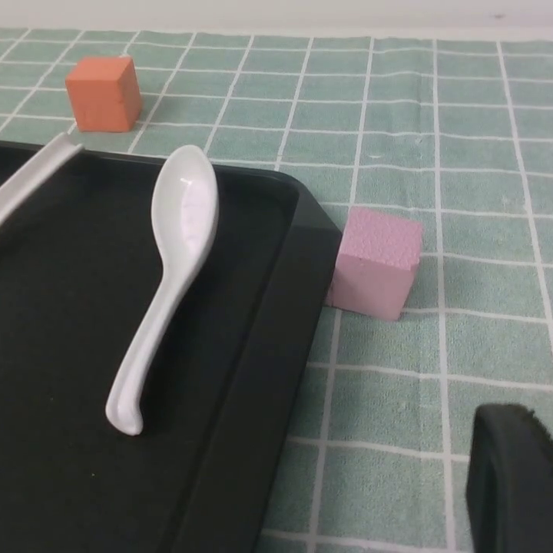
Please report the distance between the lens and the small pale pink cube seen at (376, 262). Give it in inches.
11.4
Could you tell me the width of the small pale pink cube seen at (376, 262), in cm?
3.3
